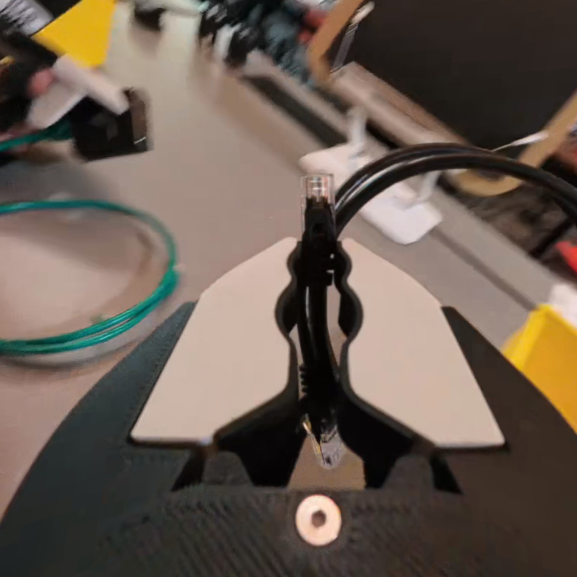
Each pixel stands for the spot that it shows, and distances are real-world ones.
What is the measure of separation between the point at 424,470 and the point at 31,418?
25.3cm

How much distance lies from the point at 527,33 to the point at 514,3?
0.04m

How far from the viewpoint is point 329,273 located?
128 mm

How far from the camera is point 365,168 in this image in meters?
0.14

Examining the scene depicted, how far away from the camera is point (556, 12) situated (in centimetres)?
36.9

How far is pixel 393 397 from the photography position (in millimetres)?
72

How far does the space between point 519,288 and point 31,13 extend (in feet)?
2.28

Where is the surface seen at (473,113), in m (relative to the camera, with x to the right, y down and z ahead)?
(0.223, -0.210, 0.410)

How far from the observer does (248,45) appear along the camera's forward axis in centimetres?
74.2

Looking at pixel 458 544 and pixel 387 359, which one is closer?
pixel 458 544

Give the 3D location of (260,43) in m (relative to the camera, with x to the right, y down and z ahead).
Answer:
(-0.174, -1.665, 2.428)

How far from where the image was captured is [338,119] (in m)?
0.78

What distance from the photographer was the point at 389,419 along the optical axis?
2.69 inches

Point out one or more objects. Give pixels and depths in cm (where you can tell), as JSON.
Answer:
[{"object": "green cord", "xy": [36, 276]}, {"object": "black ethernet cord", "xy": [316, 305]}, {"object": "switch", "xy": [115, 128], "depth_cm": 31.9}]

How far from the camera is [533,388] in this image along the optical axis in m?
0.07

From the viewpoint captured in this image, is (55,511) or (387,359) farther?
(387,359)

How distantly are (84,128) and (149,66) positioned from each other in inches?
14.33
